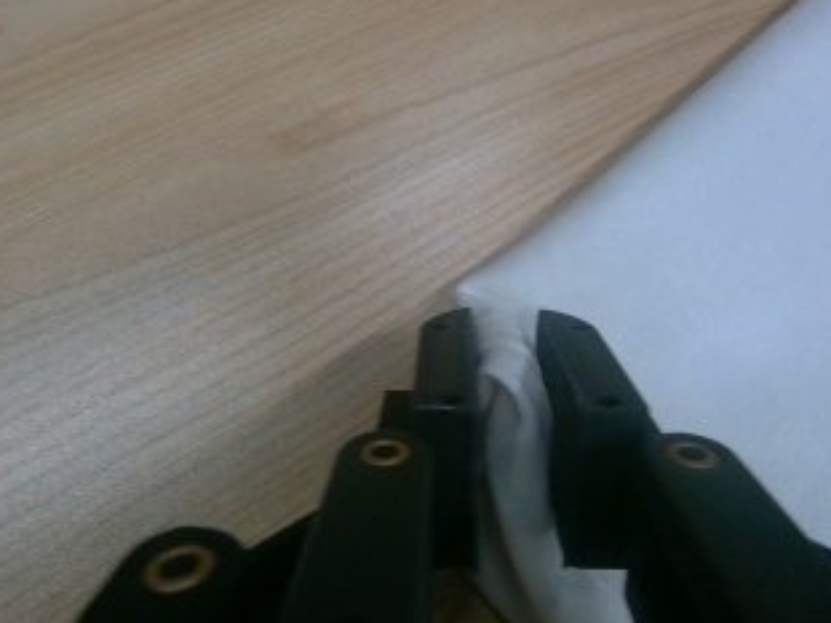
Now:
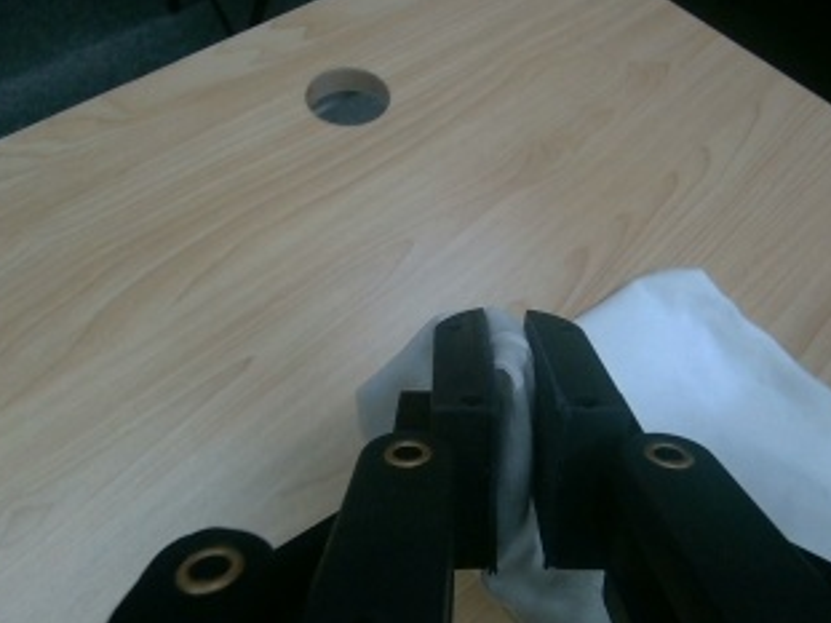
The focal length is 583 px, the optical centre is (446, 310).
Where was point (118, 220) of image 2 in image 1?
out of view
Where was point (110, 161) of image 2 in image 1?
out of view
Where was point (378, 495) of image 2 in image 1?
on the gripper
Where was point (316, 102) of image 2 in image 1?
out of view
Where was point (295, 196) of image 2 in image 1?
out of view
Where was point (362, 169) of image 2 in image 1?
out of view
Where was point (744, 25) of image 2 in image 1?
out of view
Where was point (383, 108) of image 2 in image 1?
out of view
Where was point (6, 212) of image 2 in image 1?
out of view
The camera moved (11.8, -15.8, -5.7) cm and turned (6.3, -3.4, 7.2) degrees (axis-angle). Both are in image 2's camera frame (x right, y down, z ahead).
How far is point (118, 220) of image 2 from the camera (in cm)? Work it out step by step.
In image 1: out of view, so can't triangulate
Depth ≈ 28.8 cm
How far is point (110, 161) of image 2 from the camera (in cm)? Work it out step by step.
In image 1: out of view, so can't triangulate
Depth ≈ 30.5 cm
